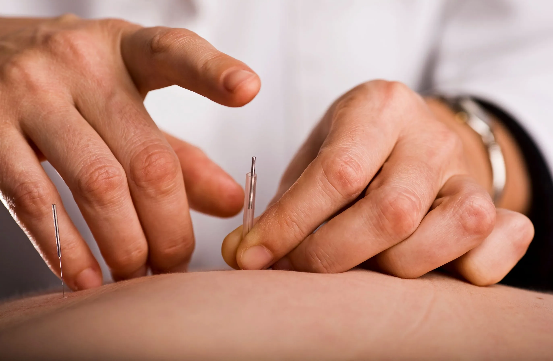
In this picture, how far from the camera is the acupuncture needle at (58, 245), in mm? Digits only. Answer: 268
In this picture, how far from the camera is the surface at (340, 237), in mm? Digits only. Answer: 249
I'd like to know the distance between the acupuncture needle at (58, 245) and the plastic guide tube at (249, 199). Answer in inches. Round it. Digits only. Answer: 3
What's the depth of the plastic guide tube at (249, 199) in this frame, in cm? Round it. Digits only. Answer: 26
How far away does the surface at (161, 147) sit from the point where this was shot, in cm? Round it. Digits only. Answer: 27
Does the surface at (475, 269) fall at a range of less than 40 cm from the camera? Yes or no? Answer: Yes
